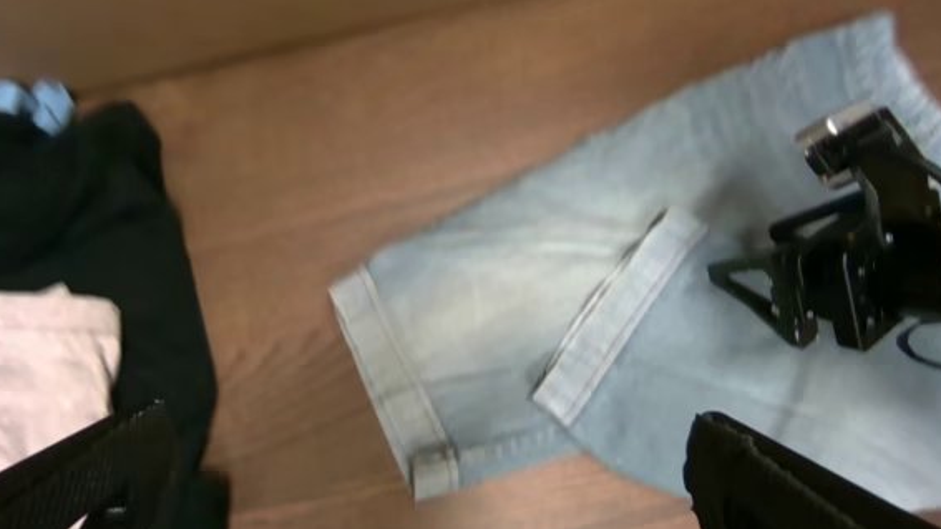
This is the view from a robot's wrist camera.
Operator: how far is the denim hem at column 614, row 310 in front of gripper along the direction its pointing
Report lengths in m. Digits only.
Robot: 0.302
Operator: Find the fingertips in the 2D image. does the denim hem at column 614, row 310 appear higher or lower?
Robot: higher
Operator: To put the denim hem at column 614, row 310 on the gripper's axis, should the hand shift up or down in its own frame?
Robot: down
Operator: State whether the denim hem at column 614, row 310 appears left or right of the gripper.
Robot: right
